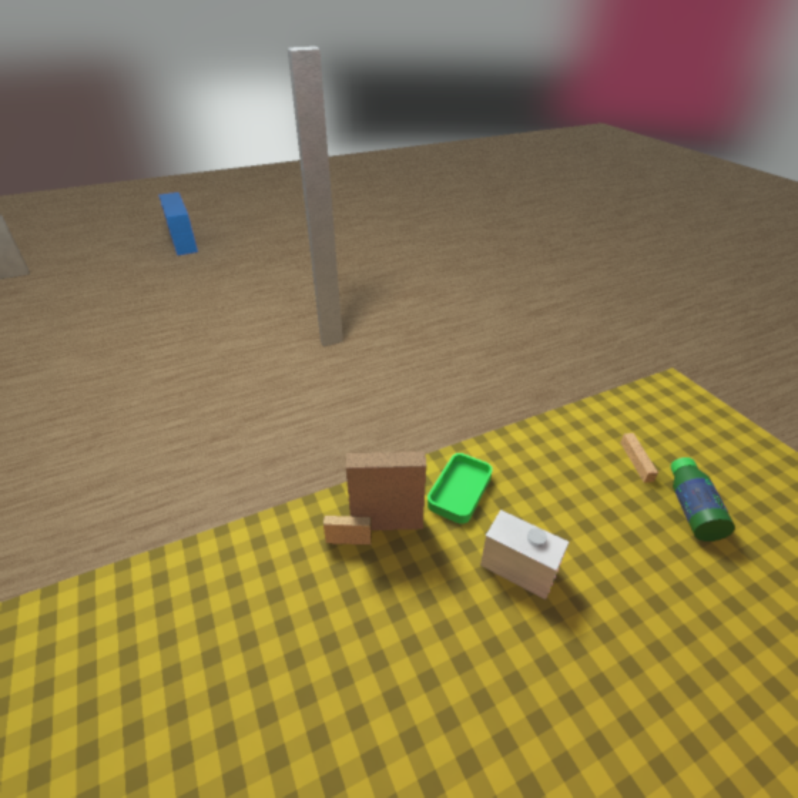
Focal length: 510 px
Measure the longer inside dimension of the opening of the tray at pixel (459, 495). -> Roughly 8.9 centimeters
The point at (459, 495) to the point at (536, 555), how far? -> Roughly 14.6 centimeters
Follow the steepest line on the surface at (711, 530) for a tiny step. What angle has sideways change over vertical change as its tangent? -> Roughly 0°
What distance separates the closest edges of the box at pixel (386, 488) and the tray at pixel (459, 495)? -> Roughly 1.2 centimeters
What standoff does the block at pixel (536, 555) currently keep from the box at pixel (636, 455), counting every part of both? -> Roughly 19.2 centimeters
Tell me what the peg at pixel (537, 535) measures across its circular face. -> Roughly 1.9 centimeters
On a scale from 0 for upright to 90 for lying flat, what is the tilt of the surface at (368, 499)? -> Roughly 0°
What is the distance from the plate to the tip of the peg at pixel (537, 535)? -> Roughly 0.7 centimeters
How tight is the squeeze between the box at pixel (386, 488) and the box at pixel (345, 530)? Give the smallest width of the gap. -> Roughly 0.6 centimeters
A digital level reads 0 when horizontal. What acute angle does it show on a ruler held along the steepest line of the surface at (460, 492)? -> Roughly 0°
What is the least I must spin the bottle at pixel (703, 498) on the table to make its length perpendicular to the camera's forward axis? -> Roughly 86°
